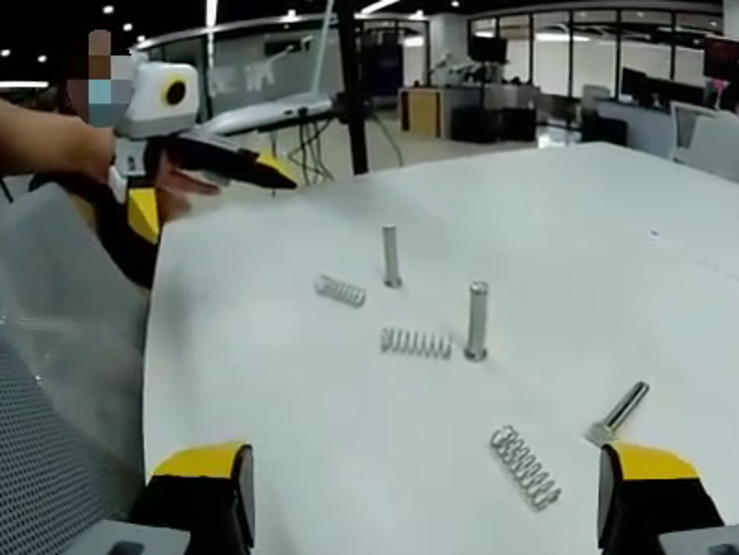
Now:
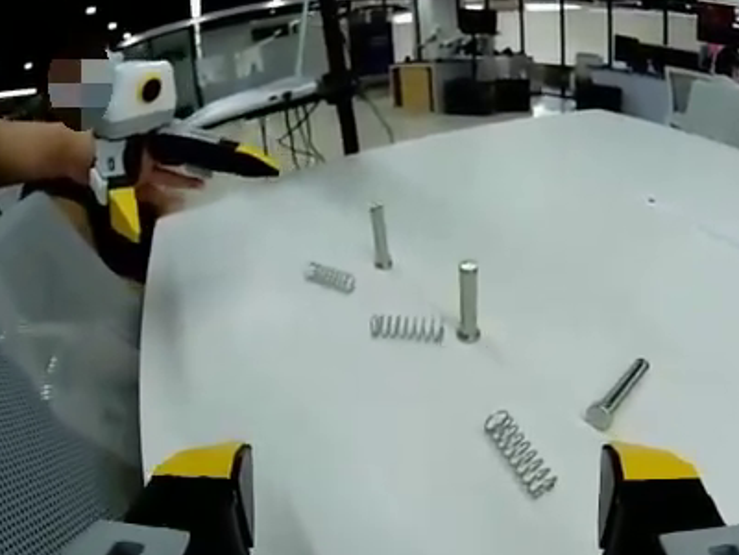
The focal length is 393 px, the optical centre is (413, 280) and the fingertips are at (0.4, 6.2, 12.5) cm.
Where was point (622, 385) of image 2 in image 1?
[624, 406]
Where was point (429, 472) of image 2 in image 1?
[435, 482]
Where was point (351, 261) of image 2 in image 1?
[362, 277]
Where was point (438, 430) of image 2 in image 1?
[445, 442]
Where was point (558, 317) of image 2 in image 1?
[563, 340]
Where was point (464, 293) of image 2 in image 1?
[474, 313]
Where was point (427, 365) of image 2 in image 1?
[434, 380]
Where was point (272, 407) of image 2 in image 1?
[276, 414]
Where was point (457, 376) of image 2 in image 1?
[463, 392]
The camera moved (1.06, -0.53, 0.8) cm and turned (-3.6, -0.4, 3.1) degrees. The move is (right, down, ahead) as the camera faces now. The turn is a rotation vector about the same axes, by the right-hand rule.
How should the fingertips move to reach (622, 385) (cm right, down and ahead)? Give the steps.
Same point in image 1: (624, 406)
Lens distortion: too large to triangulate
Estimated depth ≈ 20.6 cm
Right of the camera ≈ 12.5 cm
Down from the camera ≈ 6.3 cm
Offset = (right, down, depth) − fingertips = (12.5, 6.3, 20.6) − (0.4, 6.2, 12.5) = (12.1, 0.1, 8.1) cm
Between the fingers? no
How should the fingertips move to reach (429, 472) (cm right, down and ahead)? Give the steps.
Same point in image 1: (435, 482)
Lens distortion: too large to triangulate
Estimated depth ≈ 18.4 cm
Right of the camera ≈ 0.8 cm
Down from the camera ≈ 9.9 cm
Offset = (right, down, depth) − fingertips = (0.8, 9.9, 18.4) − (0.4, 6.2, 12.5) = (0.4, 3.7, 5.9) cm
Between the fingers? no
